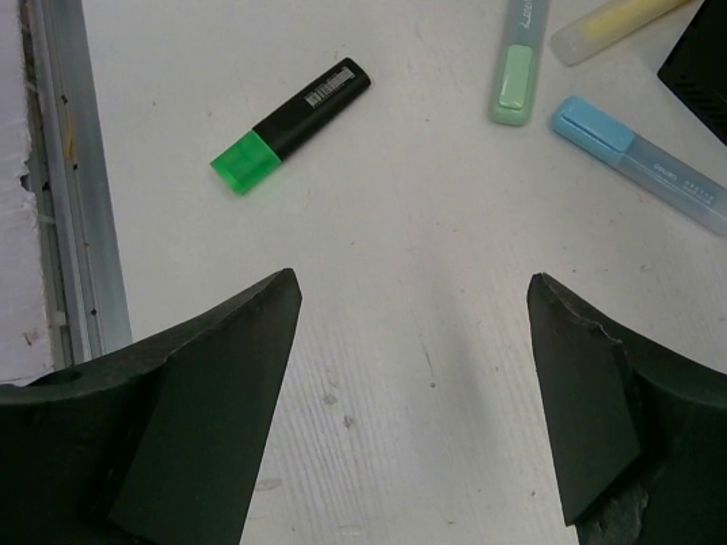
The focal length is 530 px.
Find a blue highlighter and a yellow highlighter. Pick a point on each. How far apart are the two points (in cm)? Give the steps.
Blue highlighter: pixel (649, 163), depth ~ 29.2 cm
Yellow highlighter: pixel (644, 0), depth ~ 31.8 cm
Gap across the image ~ 10.2 cm
Depth gap = 31.8 - 29.2 = 2.6 cm
Total distance = sqrt(gap across the image**2 + depth gap**2) = sqrt(10.2**2 + 2.6**2) = 10.5 cm
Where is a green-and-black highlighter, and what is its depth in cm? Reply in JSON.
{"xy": [289, 125], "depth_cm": 30.8}
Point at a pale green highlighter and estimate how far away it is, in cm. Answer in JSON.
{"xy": [517, 50], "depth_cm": 31.2}
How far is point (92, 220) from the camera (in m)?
0.320
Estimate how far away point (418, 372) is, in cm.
28.3
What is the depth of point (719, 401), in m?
0.062
